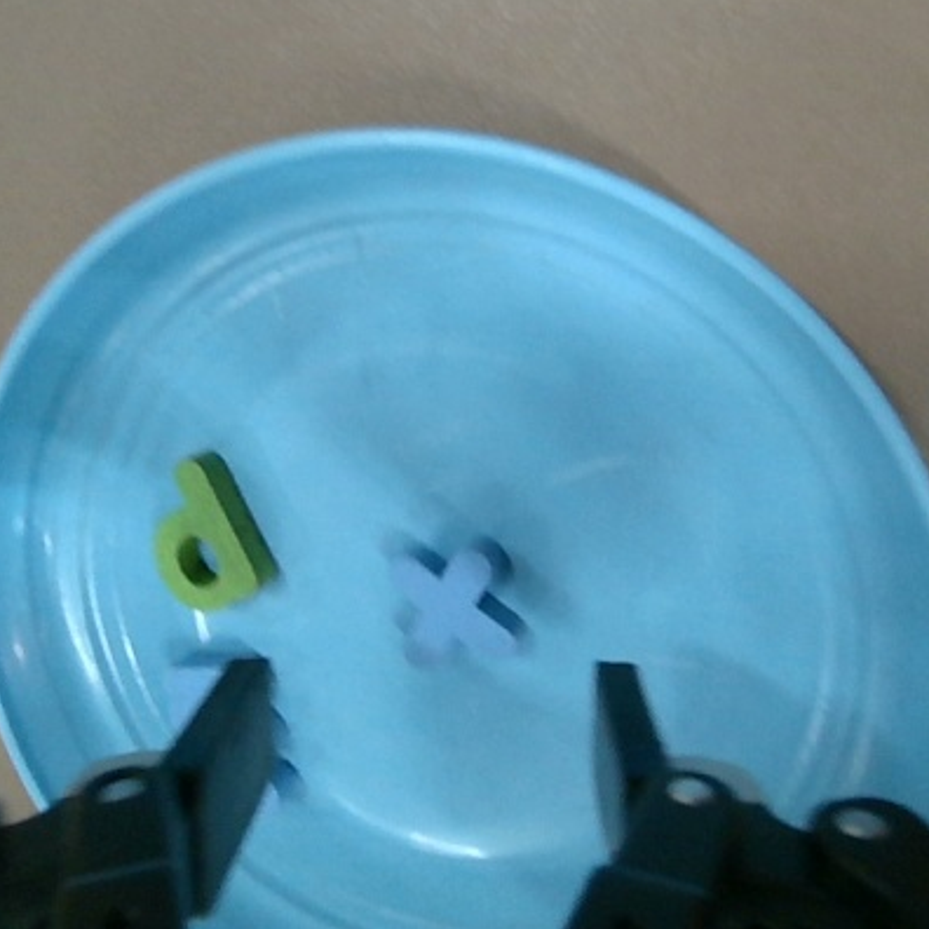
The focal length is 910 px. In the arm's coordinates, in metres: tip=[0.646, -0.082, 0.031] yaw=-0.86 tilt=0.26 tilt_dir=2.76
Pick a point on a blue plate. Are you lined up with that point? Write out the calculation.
Blue plate: at (439, 338)
Going straight down, the gripper lands at: (470, 659)
Offset right in the image ≈ -0.003 m
Offset up in the image ≈ 0.069 m
Image right, in the arm's axes = (cos(yaw), sin(yaw)) = (cos(-0.86), sin(-0.86)) = (0.652, -0.758)
Image up, in the arm's axes = (-sin(yaw), cos(yaw)) = (0.758, 0.652)
Move = offset right × image right + offset up × image up = -0.003 × (0.652, -0.758) + 0.069 × (0.758, 0.652) = (0.050, 0.047) m
Goal = tip + move = (0.646, -0.082) + (0.050, 0.047) = (0.696, -0.035) m
Length of the move = √(0.050² + 0.047²) = 0.069 m
Lined up (within 0.02 m)? 0.069 ≥ 0.02, so no
